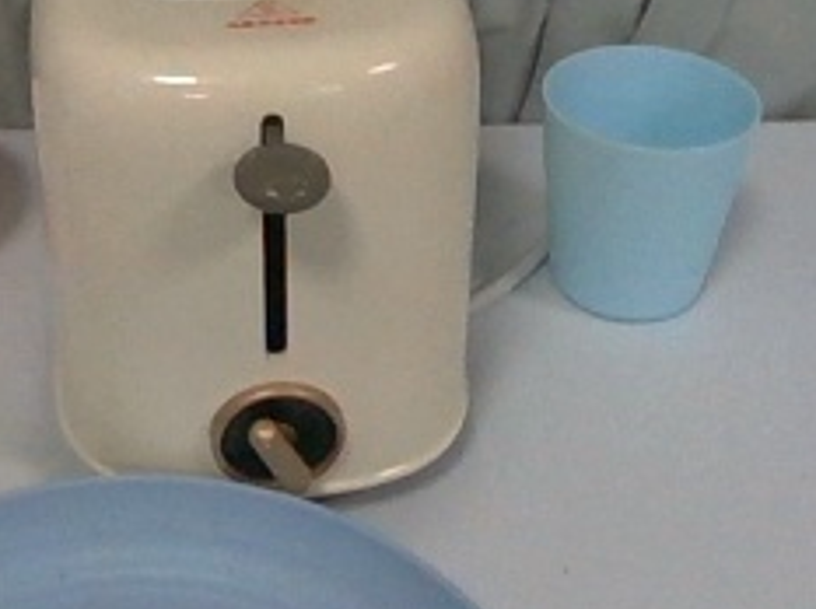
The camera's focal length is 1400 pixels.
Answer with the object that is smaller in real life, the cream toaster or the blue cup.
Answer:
The blue cup.
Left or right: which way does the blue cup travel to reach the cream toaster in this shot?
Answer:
Left.
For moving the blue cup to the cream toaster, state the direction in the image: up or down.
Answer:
Up.
